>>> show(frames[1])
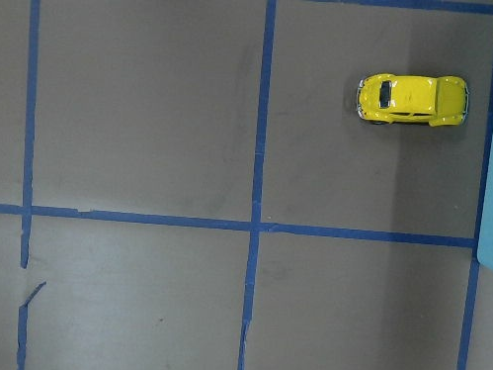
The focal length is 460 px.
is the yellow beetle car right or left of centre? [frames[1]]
Right

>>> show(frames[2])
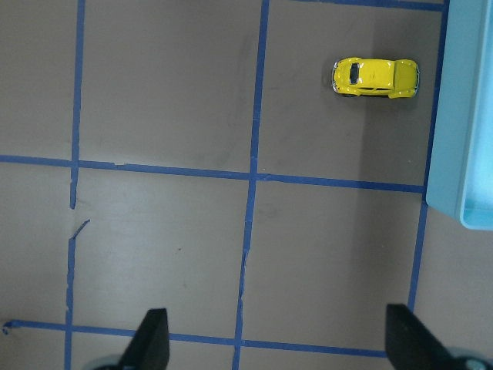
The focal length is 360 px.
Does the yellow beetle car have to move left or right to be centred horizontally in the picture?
Left

